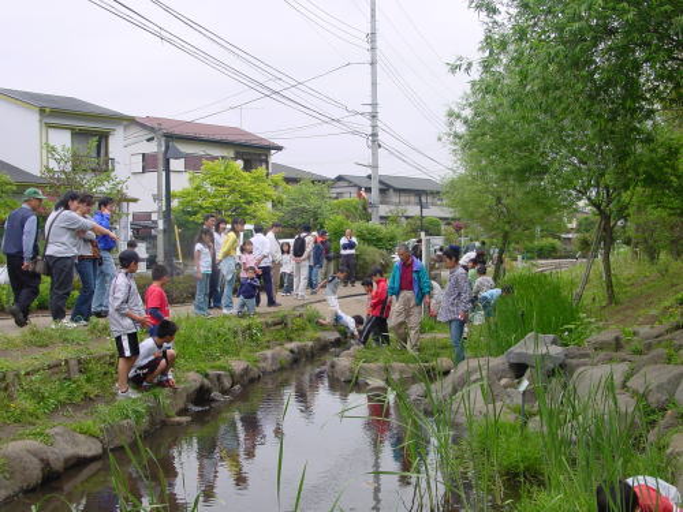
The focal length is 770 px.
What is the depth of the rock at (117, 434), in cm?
699.2
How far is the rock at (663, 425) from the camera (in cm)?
573.0
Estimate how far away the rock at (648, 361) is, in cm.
745.3
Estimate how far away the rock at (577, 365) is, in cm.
804.7
